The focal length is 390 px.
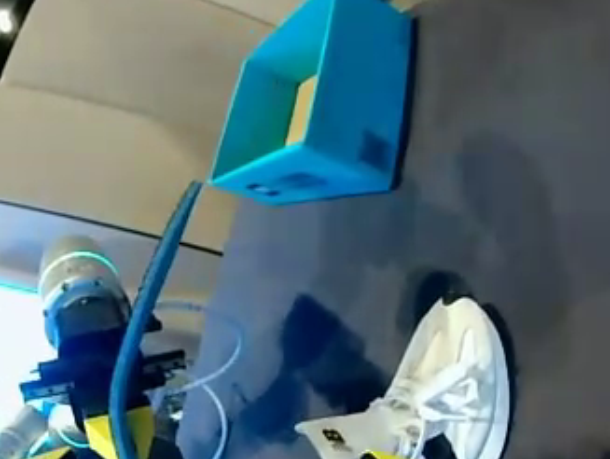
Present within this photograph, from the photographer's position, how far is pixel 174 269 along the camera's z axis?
6.210ft

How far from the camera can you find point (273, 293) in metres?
0.705

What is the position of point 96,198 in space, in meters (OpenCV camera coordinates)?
(-0.957, -0.179, 1.652)

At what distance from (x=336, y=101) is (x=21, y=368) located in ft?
5.924

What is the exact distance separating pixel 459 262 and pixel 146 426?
32.8 centimetres

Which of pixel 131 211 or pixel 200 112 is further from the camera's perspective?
pixel 200 112

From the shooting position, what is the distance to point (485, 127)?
0.399 meters

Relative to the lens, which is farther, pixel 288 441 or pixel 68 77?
pixel 68 77

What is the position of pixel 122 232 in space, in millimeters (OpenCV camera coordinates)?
(-849, -9, 1706)

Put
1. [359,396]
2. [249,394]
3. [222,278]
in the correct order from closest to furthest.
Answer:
[359,396] → [249,394] → [222,278]

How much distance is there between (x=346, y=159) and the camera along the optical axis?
473 millimetres

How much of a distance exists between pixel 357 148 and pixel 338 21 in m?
0.180

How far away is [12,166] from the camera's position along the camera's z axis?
145.6 cm

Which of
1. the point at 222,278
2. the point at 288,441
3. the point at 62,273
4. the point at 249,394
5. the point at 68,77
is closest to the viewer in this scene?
the point at 62,273

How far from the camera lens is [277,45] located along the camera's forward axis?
706 millimetres

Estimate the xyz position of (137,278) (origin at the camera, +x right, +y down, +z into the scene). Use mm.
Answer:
(-835, 232, 1825)

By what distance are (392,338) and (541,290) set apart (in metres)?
0.190

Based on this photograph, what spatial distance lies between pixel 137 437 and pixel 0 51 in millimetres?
5761

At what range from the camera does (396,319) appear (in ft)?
1.430

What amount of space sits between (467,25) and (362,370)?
1.563ft

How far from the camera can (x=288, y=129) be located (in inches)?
33.26

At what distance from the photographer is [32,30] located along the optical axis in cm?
156.1

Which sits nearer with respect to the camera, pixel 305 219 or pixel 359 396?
pixel 359 396
